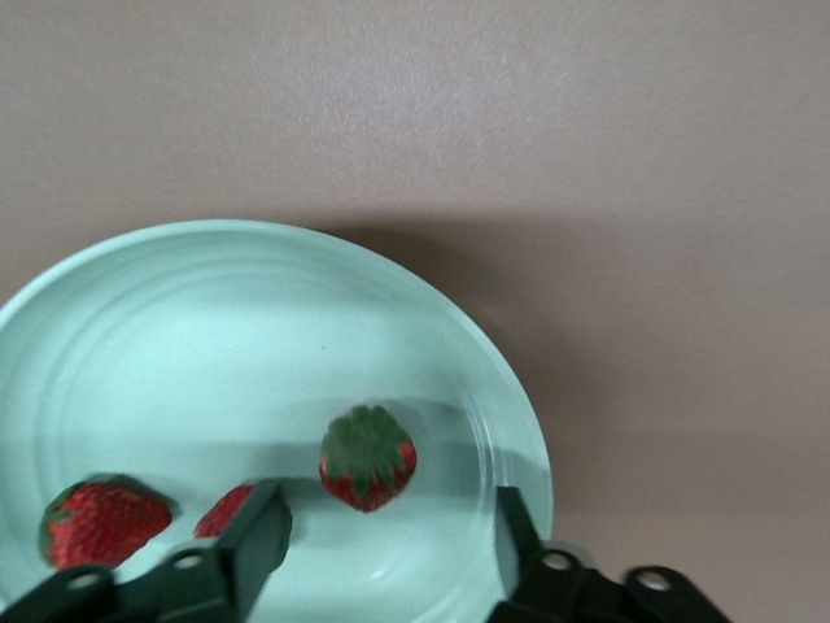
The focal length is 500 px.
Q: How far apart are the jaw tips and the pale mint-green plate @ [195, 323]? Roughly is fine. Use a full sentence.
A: Distance from the claw tips to the pale mint-green plate @ [195, 323] is estimated at 9 centimeters.
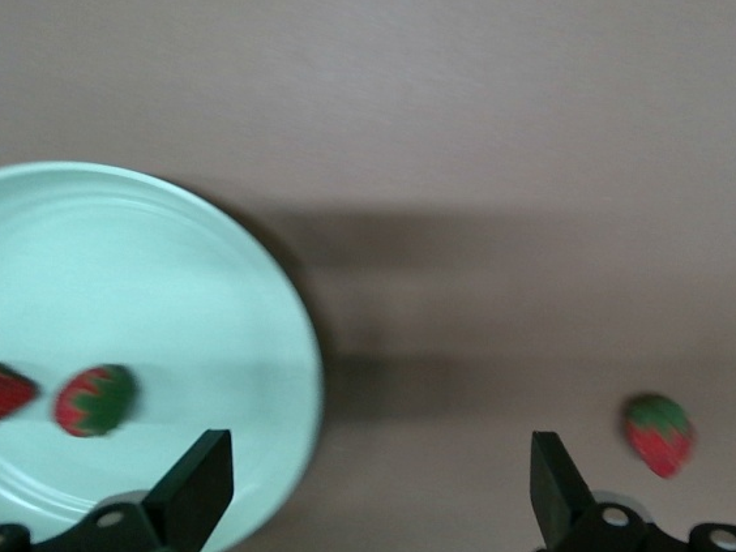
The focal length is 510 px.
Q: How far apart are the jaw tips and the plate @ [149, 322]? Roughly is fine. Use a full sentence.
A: Distance from the claw tips to the plate @ [149, 322] is estimated at 14 centimeters.
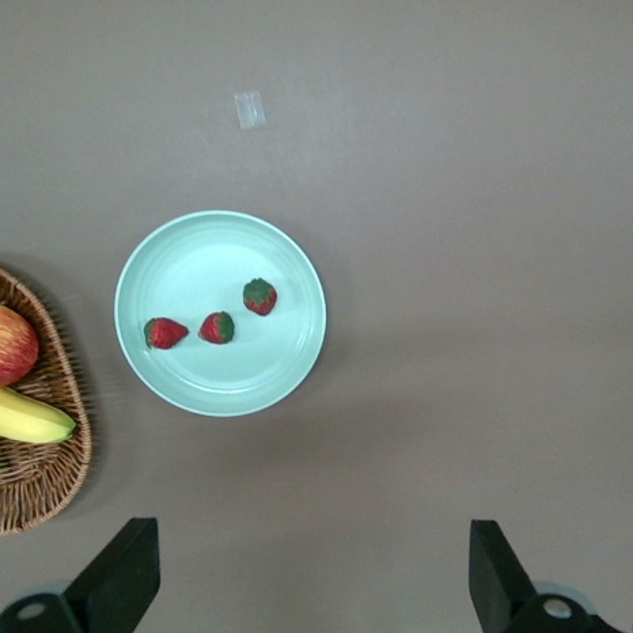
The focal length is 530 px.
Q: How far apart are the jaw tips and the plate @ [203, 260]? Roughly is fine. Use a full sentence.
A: Distance from the claw tips to the plate @ [203, 260] is estimated at 39 centimeters.
